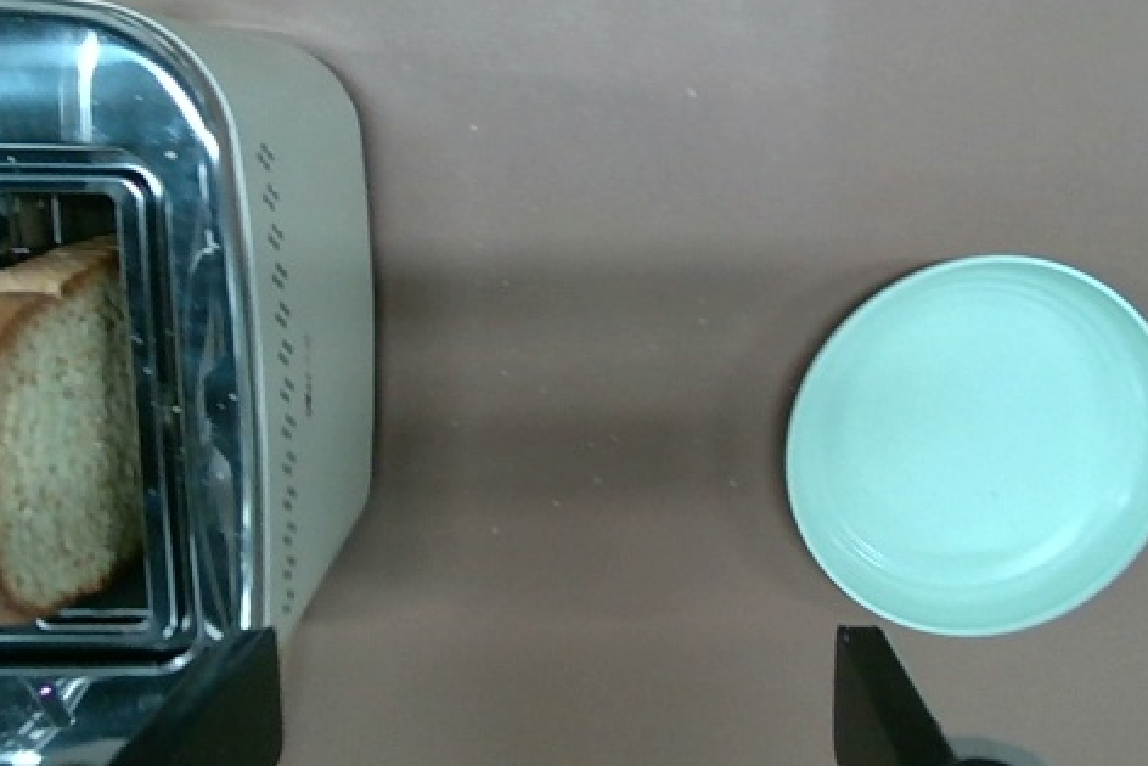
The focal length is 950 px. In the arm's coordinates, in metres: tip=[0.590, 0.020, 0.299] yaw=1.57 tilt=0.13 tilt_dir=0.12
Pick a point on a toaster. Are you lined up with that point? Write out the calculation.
Toaster: at (15, 122)
Spot straight below the gripper: (589, 282)
Gap right in the picture ≈ -0.159 m
Gap up in the picture ≈ 0.090 m
Picture right, in the arm's axes = (cos(yaw), sin(yaw)) = (cos(1.57), sin(1.57)) = (0.001, 1.000)
Picture up, in the arm's axes = (-sin(yaw), cos(yaw)) = (-1.000, 0.001)
Move = gap right * picture right + gap up * picture up = -0.159 * (0.001, 1.000) + 0.090 * (-1.000, 0.001) = (-0.090, -0.159) m
New position = tip + move = (0.590, 0.020) + (-0.090, -0.159) = (0.500, -0.139) m
Distance to move = sqrt((-0.090)^2 + (-0.159)^2) = 0.183 m
Lined up (within 0.02 m)? 0.183 >= 0.02, so no
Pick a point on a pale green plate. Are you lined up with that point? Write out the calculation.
Pale green plate: at (983, 438)
Spot straight below the gripper: (589, 282)
Gap right in the picture ≈ 0.200 m
Gap up in the picture ≈ -0.086 m
Picture right, in the arm's axes = (cos(yaw), sin(yaw)) = (cos(1.57), sin(1.57)) = (0.001, 1.000)
Picture up, in the arm's axes = (-sin(yaw), cos(yaw)) = (-1.000, 0.001)
Move = gap right * picture right + gap up * picture up = 0.200 * (0.001, 1.000) + (-0.086) * (-1.000, 0.001) = (0.086, 0.200) m
New position = tip + move = (0.590, 0.020) + (0.086, 0.200) = (0.676, 0.220) m
Distance to move = sqrt(0.086^2 + 0.200^2) = 0.218 m
Lined up (within 0.02 m)? 0.218 >= 0.02, so no
